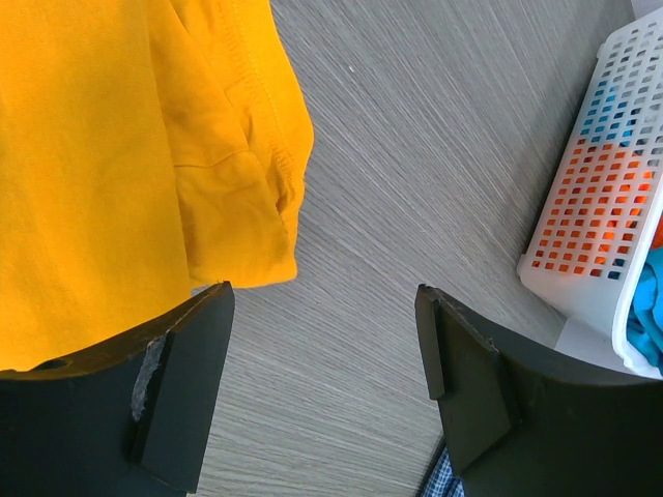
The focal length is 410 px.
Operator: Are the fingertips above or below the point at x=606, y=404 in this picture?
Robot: The fingertips appear above the point at x=606, y=404 in the picture.
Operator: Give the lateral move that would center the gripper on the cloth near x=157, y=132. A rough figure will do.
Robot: Roughly 6 cm left.
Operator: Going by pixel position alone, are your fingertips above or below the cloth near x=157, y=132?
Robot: In the photo, the fingertips are below the cloth near x=157, y=132.
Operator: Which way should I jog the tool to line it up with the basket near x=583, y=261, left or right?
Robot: Confirmed: right.
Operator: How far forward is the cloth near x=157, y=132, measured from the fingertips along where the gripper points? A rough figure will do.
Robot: About 5 cm along the axis.
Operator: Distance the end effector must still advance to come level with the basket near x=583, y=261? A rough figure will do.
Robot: Estimated 12 cm.
